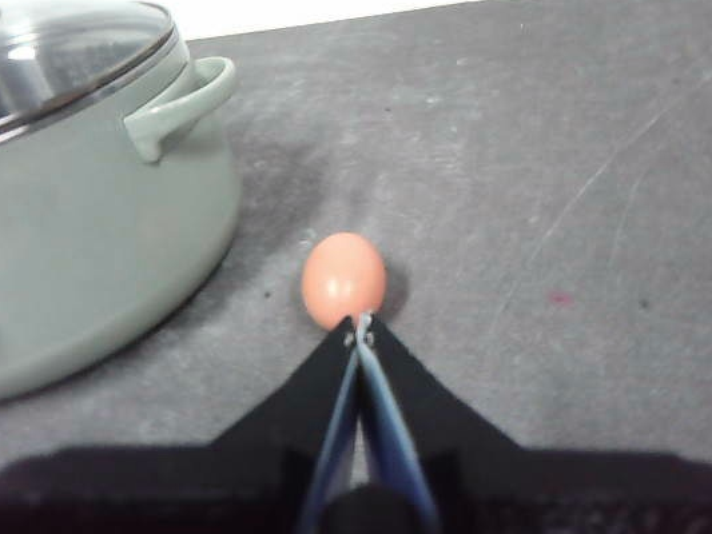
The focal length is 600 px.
**Question:** Camera distance of the egg?
**Answer:** The egg sits about 29.0 centimetres away.

**Question:** Do you have the pot in sight?
**Answer:** yes

